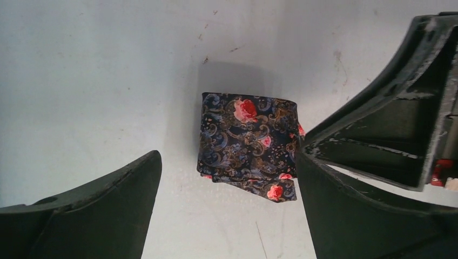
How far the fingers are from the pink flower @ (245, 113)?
The pink flower @ (245, 113) is 5.2 cm away.
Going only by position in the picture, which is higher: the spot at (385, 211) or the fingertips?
In the picture, the fingertips appear higher than the spot at (385, 211).
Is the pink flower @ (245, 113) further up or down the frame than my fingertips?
In the frame, the pink flower @ (245, 113) appears further up.
